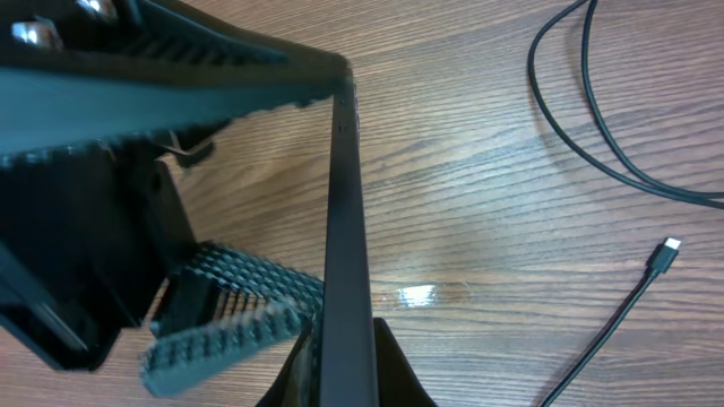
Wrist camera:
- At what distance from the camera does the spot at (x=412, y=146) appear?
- 0.341 m
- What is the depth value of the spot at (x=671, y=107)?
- 0.286 m
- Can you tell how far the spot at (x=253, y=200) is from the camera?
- 0.383 m
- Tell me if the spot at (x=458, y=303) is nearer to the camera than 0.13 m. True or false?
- False
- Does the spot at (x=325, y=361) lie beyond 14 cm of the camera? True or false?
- False
